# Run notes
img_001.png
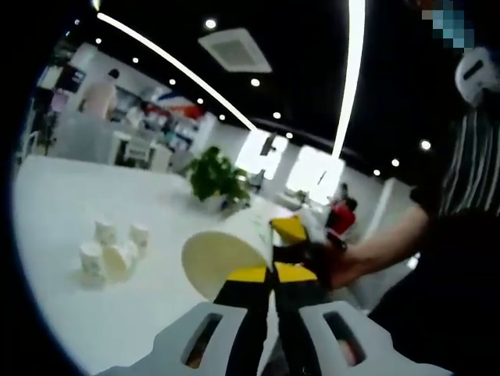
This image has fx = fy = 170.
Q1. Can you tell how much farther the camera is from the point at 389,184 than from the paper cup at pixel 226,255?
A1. around 158.5 inches

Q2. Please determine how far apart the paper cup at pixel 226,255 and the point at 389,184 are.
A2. around 218.4 inches

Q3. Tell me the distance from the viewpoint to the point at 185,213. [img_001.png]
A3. around 27.3 inches

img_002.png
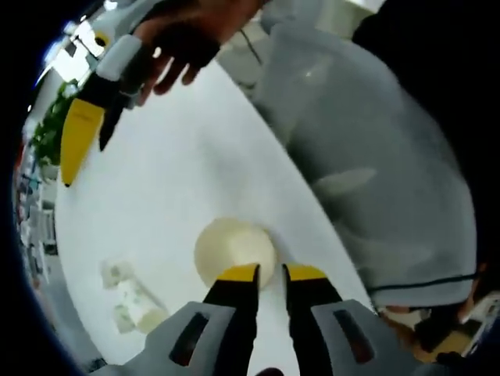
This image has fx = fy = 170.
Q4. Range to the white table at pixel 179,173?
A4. around 10.0 inches

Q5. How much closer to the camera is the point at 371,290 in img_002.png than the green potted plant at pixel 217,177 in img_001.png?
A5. 22.6 inches

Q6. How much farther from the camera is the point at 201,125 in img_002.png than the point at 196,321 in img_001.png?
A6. 8.7 inches

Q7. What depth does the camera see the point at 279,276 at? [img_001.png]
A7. around 3.7 inches

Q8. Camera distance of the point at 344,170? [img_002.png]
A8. around 8.4 inches

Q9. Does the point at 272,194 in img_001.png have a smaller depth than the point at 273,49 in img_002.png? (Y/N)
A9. N

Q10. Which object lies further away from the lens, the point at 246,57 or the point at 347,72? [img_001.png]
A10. the point at 246,57

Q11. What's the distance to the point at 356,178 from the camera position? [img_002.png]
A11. around 7.9 inches

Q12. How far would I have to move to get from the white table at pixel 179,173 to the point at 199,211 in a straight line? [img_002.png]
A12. around 3.1 inches

